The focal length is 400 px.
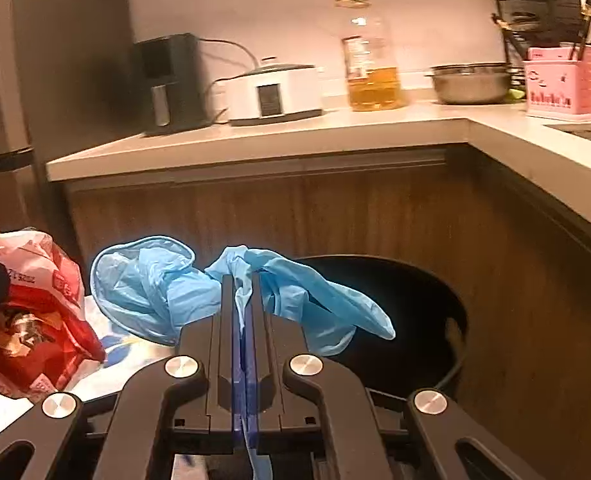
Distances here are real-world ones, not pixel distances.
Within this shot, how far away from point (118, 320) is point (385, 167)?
0.709 m

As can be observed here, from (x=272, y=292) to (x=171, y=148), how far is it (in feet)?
2.434

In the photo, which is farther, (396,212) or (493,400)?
(396,212)

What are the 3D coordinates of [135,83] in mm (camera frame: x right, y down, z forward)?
(-484, -478, 1076)

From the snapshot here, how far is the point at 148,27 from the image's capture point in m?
1.223

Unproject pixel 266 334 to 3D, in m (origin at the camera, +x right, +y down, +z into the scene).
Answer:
(-0.007, 0.024, 0.101)

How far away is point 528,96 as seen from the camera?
655mm

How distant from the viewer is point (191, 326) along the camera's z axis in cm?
10.0

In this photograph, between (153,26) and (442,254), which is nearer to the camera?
(442,254)

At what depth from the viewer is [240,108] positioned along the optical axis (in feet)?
3.320

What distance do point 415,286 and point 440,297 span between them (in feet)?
0.104

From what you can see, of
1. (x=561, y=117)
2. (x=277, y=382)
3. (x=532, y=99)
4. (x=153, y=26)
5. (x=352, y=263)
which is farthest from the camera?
(x=153, y=26)

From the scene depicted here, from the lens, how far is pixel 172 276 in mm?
128

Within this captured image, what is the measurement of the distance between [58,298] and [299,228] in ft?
2.307

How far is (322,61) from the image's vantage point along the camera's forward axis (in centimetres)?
120.9

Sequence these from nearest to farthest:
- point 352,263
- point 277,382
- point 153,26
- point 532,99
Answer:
point 277,382 < point 352,263 < point 532,99 < point 153,26

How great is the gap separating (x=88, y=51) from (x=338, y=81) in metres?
0.810

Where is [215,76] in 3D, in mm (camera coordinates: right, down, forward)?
(-266, -560, 1255)

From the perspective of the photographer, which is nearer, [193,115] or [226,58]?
[193,115]

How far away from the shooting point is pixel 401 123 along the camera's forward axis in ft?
2.359

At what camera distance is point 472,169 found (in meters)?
0.746

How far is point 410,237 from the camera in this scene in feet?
2.686

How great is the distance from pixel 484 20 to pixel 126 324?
55.41 inches
